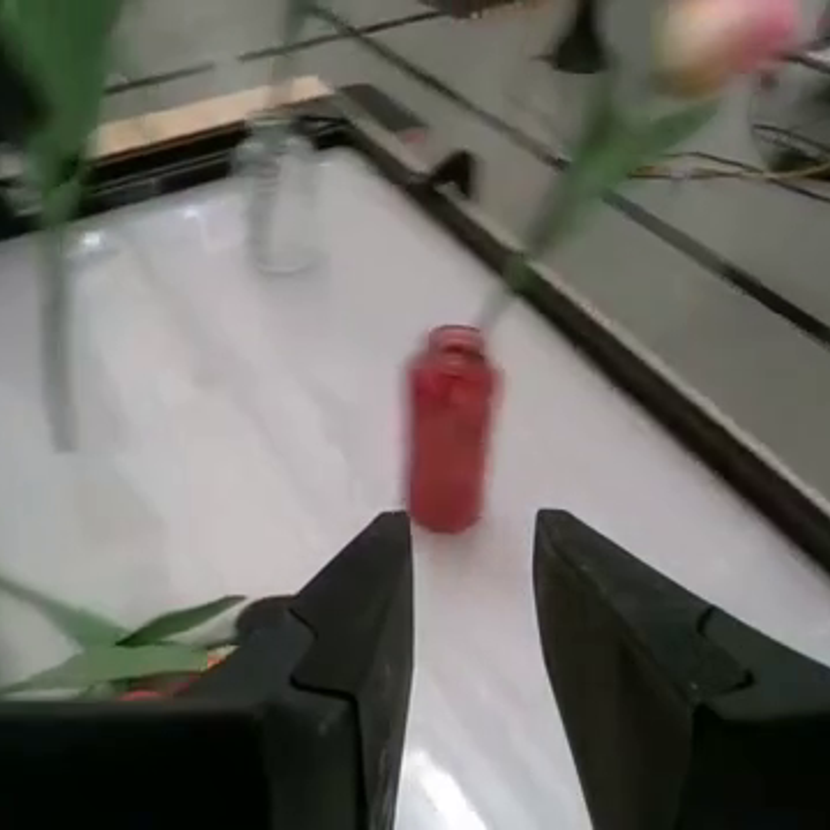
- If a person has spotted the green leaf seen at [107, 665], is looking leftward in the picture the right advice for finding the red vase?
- No
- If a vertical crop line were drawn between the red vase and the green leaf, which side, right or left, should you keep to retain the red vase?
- Right
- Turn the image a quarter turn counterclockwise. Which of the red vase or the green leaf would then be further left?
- The red vase
